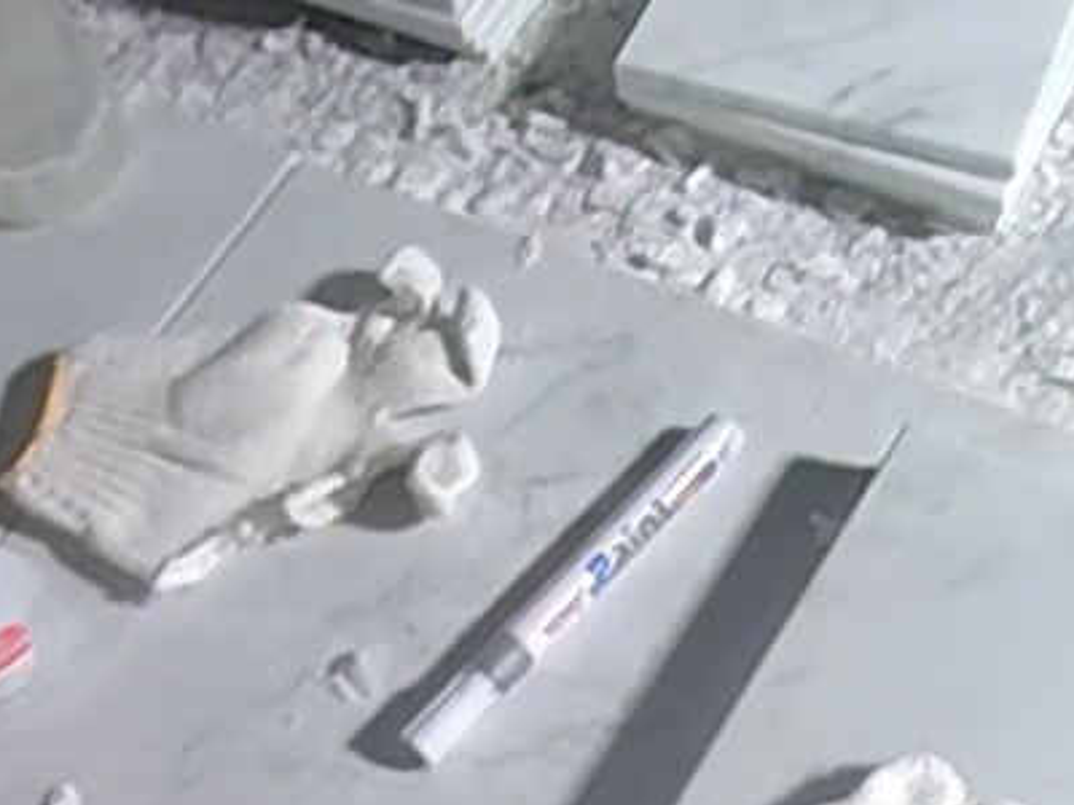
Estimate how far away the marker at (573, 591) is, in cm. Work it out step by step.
Opposite edges: (736, 422), (414, 751)
Actual size across the line of sight ~ 14.2 cm
Apparent size = sqrt((736 - 414)**2 + (751 - 422)**2) = 460 px
Focal length ~ 1590 px
Depth = focal length * actual size / apparent size = 1590 * 14.2 / 460 = 49.1 cm
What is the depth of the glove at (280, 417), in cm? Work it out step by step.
Opposite edges: (0, 487), (501, 341)
Actual size across the line of sight ~ 17.4 cm
Apparent size = sqrt((501 - 0)**2 + (487 - 341)**2) = 522 px
Depth = focal length * actual size / apparent size = 1590 * 17.4 / 522 = 53.0 cm
